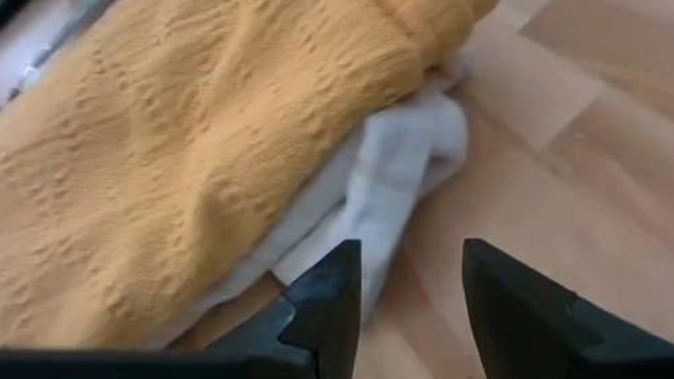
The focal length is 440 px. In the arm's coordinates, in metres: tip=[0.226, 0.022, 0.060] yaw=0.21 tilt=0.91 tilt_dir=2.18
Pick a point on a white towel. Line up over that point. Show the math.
White towel: at (392, 178)
Going straight down, the gripper lands at: (489, 310)
Error right in the picture ≈ -0.019 m
Error up in the picture ≈ 0.041 m
Picture right, in the arm's axes = (cos(yaw), sin(yaw)) = (cos(0.21), sin(0.21)) = (0.978, 0.208)
Picture up, in the arm's axes = (-sin(yaw), cos(yaw)) = (-0.208, 0.978)
Move = error right · picture right + error up · picture up = -0.019 · (0.978, 0.208) + 0.041 · (-0.208, 0.978) = (-0.027, 0.036) m
Goal = tip + move = (0.226, 0.022) + (-0.027, 0.036) = (0.199, 0.058) m
Length of the move = √((-0.027)² + 0.036²) = 0.045 m
Lined up before moving (within 0.02 m)? 0.045 ≥ 0.02, so no
